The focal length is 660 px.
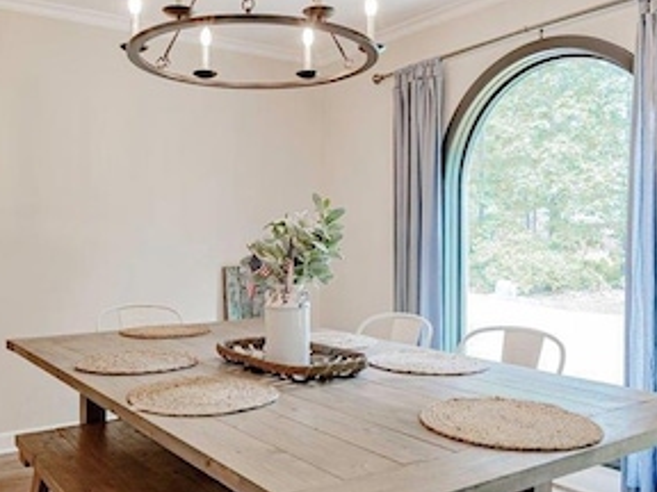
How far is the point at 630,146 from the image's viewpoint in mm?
3027

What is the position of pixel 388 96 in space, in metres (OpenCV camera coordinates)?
(0.39, -0.99, 4.46)

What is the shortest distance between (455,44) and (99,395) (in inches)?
119

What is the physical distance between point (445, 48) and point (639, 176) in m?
1.54

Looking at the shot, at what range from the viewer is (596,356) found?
11.3ft

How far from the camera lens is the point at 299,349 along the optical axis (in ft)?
6.99

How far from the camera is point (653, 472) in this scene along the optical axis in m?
2.90

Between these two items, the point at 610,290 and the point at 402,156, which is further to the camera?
the point at 402,156

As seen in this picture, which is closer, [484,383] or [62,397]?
[484,383]

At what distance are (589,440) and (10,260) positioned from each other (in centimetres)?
327

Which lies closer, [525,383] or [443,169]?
[525,383]

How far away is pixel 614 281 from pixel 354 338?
1.41 m

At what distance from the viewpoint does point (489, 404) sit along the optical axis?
1747 millimetres

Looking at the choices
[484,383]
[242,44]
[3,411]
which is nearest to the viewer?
[484,383]

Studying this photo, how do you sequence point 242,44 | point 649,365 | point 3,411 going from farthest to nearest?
1. point 242,44
2. point 3,411
3. point 649,365

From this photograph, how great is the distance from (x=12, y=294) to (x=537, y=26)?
320 centimetres

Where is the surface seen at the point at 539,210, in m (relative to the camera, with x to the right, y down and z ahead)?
(1.14, -0.19, 3.66)

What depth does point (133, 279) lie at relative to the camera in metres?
4.11

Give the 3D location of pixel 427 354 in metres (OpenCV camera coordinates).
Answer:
(0.36, 0.40, 2.48)

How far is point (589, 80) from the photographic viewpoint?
3.41 meters

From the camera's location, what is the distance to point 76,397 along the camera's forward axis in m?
3.86

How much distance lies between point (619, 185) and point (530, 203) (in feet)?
1.71

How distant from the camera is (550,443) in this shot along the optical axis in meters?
1.45
